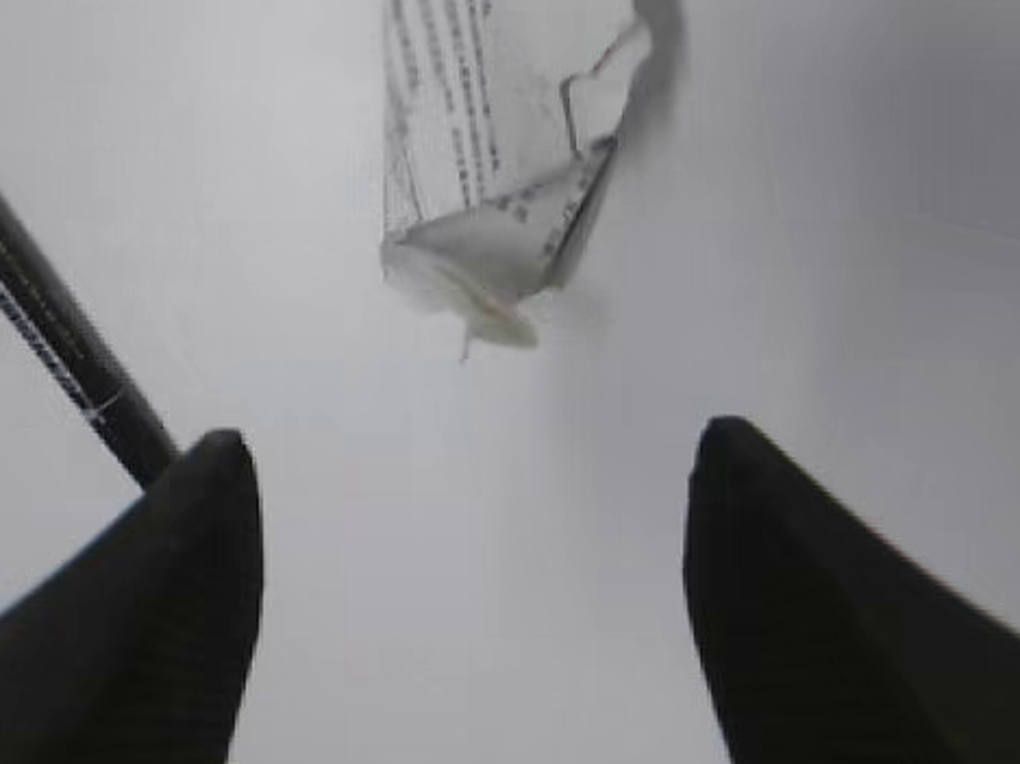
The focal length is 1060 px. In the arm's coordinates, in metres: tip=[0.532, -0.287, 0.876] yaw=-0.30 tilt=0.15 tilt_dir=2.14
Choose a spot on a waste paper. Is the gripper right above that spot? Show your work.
Waste paper: pixel (505, 107)
Spot straight below the gripper: (521, 259)
Error right in the picture ~ -0.002 m
Error up in the picture ~ 0.032 m
Picture right, in the arm's axes = (cos(yaw), sin(yaw)) = (cos(-0.30), sin(-0.30)) = (0.955, -0.296)
Picture up, in the arm's axes = (-sin(yaw), cos(yaw)) = (0.296, 0.955)
Move = error right * picture right + error up * picture up = -0.002 * (0.955, -0.296) + 0.032 * (0.296, 0.955) = (0.008, 0.031) m
Goal = tip + move = (0.532, -0.287) + (0.008, 0.031) = (0.540, -0.256) m
Length of the move = sqrt(0.008**2 + 0.031**2) = 0.032 m
Lined up (within 0.02 m)? 0.032 >= 0.02, so no
